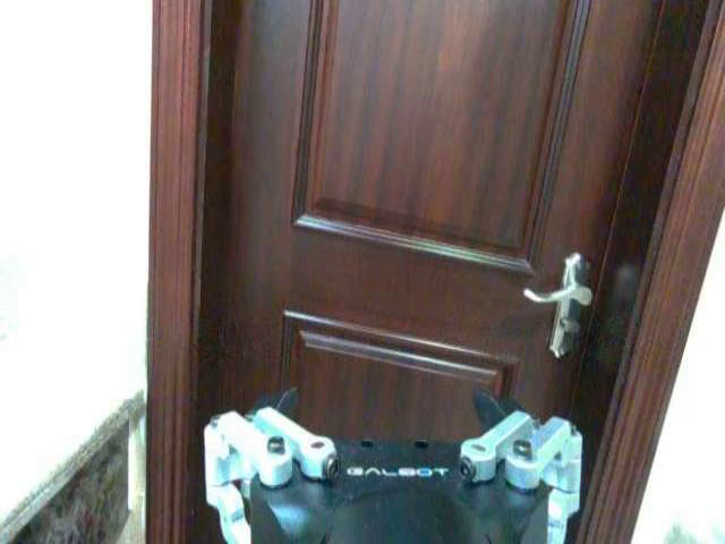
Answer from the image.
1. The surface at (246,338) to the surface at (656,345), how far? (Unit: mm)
roughly 667 millimeters
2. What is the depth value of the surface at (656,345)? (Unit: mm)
roughly 547 millimeters
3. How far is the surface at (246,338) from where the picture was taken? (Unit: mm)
roughly 677 millimeters
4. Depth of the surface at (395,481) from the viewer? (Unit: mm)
roughly 132 millimeters
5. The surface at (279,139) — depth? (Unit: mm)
roughly 621 millimeters
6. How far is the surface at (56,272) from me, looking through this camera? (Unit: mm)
roughly 542 millimeters
